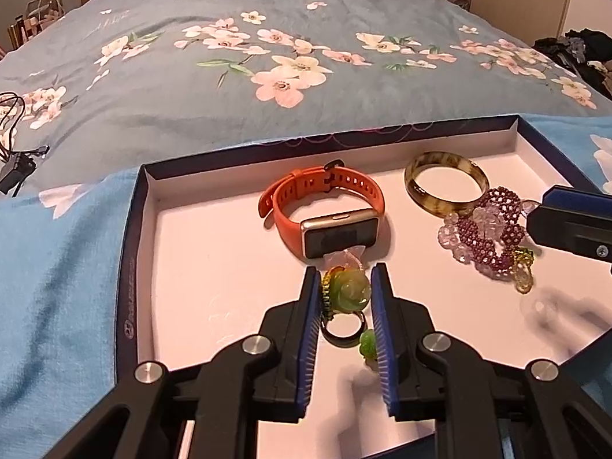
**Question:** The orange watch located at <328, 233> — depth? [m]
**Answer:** Approx. 0.18 meters

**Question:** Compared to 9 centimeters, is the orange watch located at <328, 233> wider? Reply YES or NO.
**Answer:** NO

